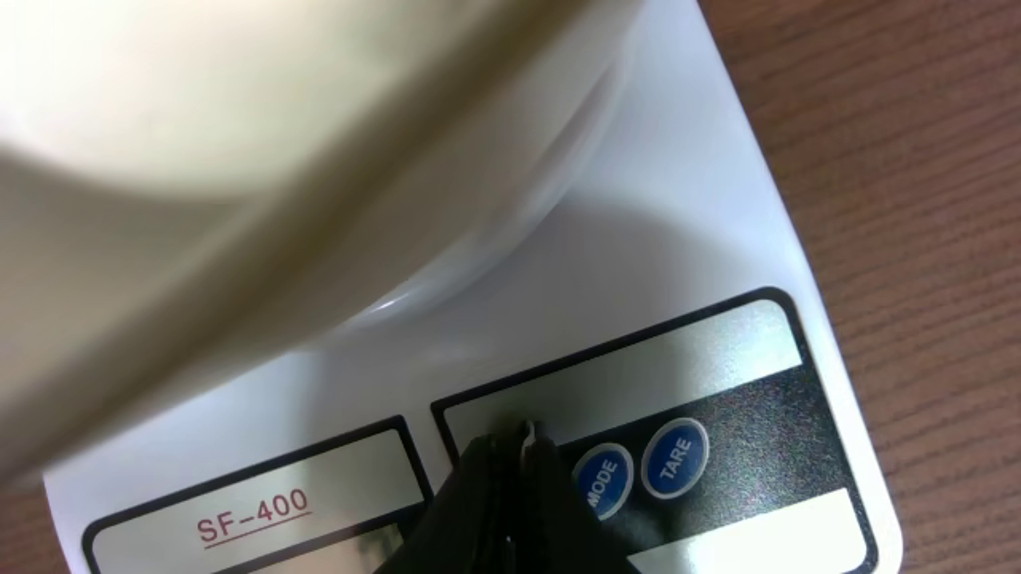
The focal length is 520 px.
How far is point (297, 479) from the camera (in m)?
0.097
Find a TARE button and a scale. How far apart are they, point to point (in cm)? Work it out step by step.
TARE button: pixel (675, 456), depth ≈ 9.3 cm
Scale: pixel (640, 335), depth ≈ 9.4 cm
Difference in the image plane ≈ 2.3 cm
Depth difference = 9.4 - 9.3 = 0.1 cm
Total distance = √(difference in the image plane² + depth difference²) = √(2.3² + 0.1²) = 2.3 cm
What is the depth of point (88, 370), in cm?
9.5
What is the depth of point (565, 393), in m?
0.094
